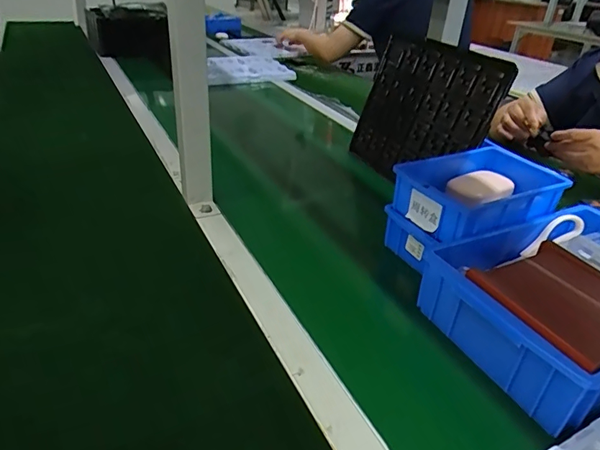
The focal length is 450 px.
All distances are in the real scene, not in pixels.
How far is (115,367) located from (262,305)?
171 mm

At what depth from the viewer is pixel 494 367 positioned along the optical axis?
0.453m

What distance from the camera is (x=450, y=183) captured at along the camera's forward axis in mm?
653

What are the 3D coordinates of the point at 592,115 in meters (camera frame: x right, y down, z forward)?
(0.697, -0.262, 1.080)

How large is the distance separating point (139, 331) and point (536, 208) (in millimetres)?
517

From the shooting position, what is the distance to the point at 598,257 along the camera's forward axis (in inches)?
20.57

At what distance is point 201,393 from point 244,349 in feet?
0.226

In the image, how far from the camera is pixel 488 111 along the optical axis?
0.718m

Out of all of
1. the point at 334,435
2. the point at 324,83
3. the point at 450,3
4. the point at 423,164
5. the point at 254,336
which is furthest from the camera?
the point at 324,83

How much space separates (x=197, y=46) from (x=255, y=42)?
1045mm

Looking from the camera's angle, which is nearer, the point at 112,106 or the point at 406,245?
the point at 406,245

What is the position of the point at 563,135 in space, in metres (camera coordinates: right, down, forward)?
(0.487, -0.166, 0.837)

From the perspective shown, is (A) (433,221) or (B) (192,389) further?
(A) (433,221)

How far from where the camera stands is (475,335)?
1.548ft

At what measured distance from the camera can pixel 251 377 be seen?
1.433ft

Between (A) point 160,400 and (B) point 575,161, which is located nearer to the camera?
(A) point 160,400

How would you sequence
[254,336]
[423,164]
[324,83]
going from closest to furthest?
[254,336], [423,164], [324,83]

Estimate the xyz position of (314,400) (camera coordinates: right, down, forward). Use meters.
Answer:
(0.013, 0.162, 0.419)

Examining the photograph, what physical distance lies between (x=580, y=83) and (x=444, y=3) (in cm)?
50.5

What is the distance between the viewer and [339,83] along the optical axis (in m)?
1.468

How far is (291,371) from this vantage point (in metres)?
0.446

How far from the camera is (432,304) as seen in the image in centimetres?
51.5

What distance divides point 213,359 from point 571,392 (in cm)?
32.3
